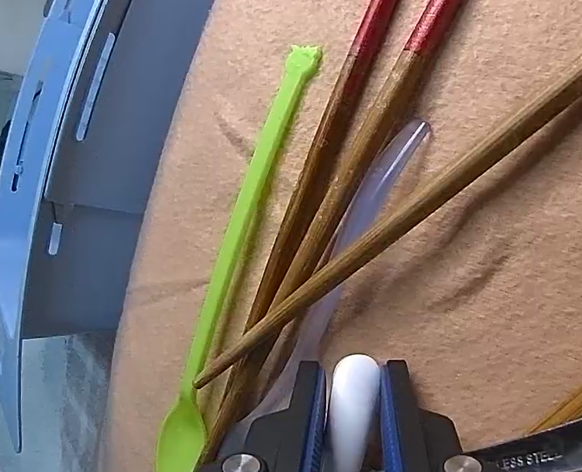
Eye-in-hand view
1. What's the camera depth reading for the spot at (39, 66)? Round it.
around 31cm
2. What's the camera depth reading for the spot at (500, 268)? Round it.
around 11cm
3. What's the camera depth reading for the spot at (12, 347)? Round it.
around 21cm
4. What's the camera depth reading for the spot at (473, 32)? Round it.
around 12cm
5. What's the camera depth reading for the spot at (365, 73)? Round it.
around 14cm
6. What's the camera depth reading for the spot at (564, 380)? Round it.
around 9cm
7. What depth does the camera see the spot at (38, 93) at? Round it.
around 32cm
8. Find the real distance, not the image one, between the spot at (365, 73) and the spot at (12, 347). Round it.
around 21cm
